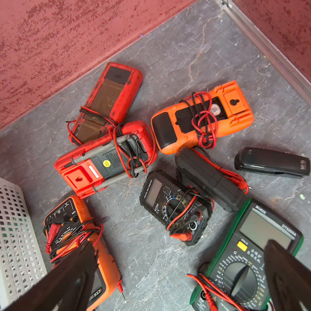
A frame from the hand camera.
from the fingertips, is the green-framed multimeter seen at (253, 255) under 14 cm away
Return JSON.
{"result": false}
